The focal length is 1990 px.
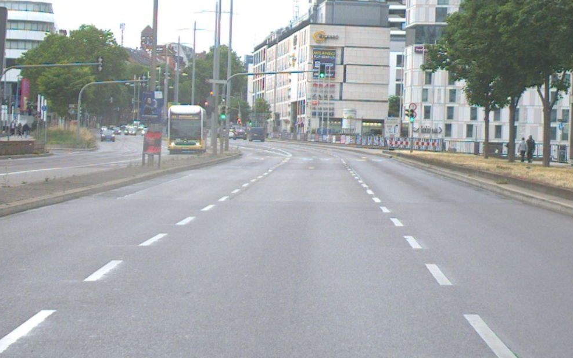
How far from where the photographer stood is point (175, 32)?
239ft

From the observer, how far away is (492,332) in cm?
1444

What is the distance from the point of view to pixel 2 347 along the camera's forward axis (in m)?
13.1

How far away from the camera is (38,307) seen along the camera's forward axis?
641 inches

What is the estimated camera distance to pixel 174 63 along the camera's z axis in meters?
72.8

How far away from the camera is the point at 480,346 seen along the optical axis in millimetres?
13691

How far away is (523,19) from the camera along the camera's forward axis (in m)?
78.4

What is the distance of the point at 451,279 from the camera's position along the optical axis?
19.5 meters

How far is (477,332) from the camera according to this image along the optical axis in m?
14.7
